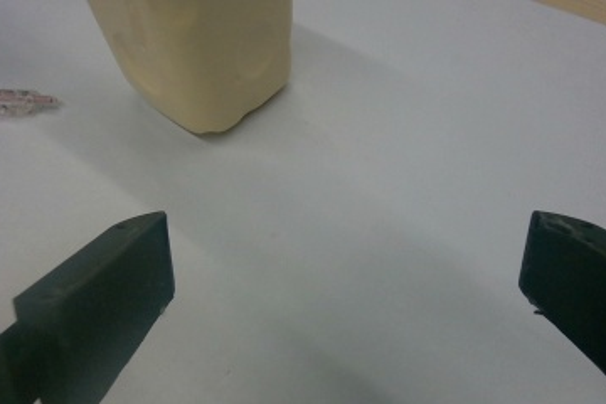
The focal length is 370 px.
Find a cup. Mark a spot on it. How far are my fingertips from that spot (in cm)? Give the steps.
Where the fingertips would meet: pixel (339, 223), depth ≈ 11.2 cm
Cup: pixel (199, 58), depth ≈ 16.5 cm
Ahead = object depth - fingertip depth = 16.5 - 11.2 = 5.3 cm
Right of the fingertips ≈ -5.9 cm
Down from the fingertips ≈ -7.2 cm
Straight-line distance = √(ahead² + right² + down²) = √(5.3² + (-5.9)² + (-7.2)²) = 10.7 cm
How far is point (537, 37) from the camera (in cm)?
28.5
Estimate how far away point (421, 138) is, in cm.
22.3
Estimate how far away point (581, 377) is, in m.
0.154
